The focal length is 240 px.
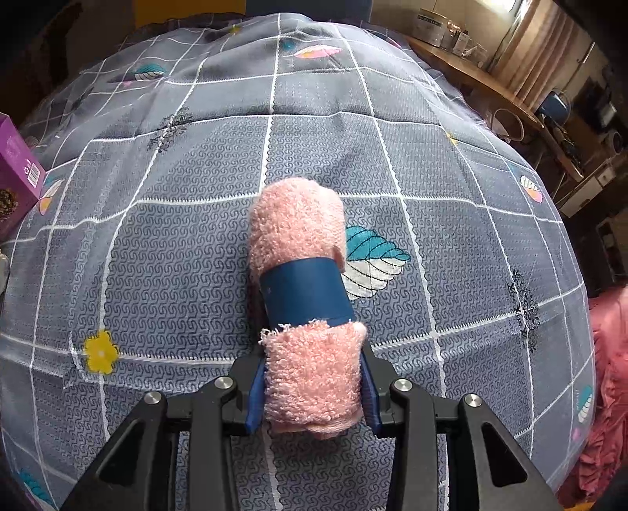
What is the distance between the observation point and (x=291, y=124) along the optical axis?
7.51 inches

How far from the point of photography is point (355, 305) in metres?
0.137

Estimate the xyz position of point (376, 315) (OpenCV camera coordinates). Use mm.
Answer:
(37, 24, 136)

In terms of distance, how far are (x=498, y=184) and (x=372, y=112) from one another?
0.171 metres

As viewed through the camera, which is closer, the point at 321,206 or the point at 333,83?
the point at 321,206

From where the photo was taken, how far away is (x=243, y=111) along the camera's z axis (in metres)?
0.193

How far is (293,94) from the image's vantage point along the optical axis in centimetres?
20.6

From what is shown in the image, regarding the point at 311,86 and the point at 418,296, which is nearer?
the point at 418,296

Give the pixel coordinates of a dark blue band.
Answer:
[306, 291]

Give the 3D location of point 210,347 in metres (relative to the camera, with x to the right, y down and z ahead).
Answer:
(-0.055, 0.039, 0.117)

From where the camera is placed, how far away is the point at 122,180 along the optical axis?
0.496 feet

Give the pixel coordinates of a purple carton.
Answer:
(16, 173)

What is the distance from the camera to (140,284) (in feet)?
0.406

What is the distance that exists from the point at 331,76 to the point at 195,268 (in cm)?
27.0

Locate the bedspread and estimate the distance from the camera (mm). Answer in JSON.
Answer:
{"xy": [177, 244], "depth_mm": 137}

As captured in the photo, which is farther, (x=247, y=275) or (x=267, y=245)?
(x=247, y=275)

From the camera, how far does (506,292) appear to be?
15.6 cm

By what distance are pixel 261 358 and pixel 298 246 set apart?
5.1cm

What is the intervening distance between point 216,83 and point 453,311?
1.134ft

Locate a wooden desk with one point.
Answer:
(491, 90)

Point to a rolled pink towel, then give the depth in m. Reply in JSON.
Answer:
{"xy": [302, 236], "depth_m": 0.110}

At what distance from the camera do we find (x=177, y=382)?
107mm
